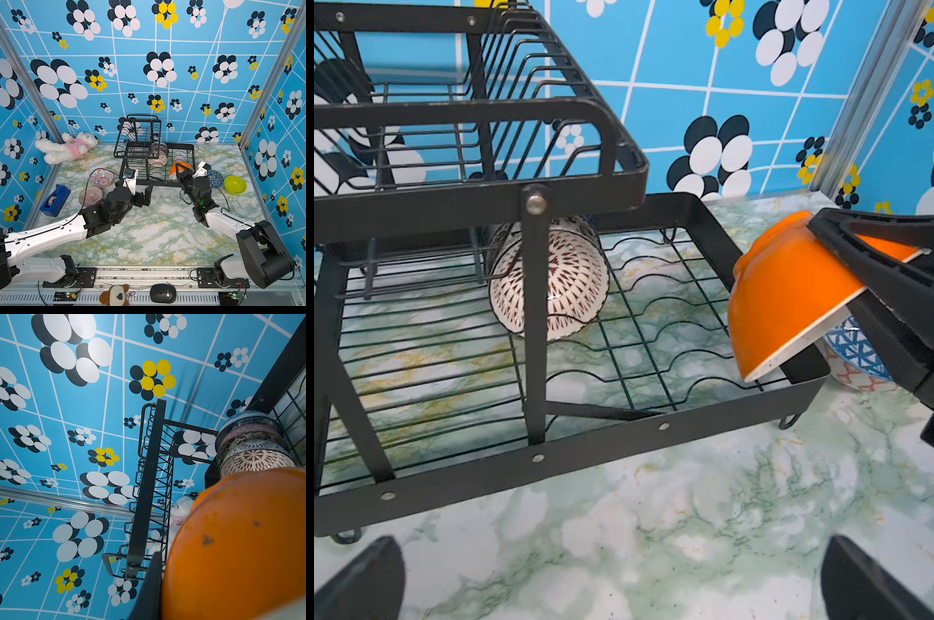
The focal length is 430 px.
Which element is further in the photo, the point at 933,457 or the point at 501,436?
the point at 933,457

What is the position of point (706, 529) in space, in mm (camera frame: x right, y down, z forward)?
(64, 160, 336)

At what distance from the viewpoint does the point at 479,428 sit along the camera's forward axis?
0.37 m

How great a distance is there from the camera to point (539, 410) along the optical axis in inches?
10.44

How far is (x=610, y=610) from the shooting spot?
11.39 inches

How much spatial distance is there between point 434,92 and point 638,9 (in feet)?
0.80

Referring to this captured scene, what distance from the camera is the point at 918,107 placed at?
63.8 centimetres

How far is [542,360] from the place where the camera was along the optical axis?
234 mm

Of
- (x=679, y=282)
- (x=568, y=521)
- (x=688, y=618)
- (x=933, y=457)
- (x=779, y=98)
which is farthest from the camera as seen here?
(x=779, y=98)

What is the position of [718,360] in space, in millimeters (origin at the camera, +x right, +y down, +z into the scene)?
(98, 50, 455)

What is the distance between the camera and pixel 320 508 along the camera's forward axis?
25.0 cm

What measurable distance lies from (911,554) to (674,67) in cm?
54.0

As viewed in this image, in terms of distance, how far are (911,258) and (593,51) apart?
1.426 feet

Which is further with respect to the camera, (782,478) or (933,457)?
(933,457)

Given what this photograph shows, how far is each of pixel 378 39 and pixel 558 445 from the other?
408mm

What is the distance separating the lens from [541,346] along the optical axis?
226 millimetres

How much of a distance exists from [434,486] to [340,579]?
0.738 feet

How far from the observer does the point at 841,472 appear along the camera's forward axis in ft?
1.27

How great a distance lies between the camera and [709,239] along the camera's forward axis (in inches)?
20.69

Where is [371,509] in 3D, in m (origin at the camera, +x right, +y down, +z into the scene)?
(-0.163, 0.120, 0.267)

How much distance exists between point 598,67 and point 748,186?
0.34 m

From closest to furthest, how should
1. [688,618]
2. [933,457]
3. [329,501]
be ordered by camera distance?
[329,501] < [688,618] < [933,457]
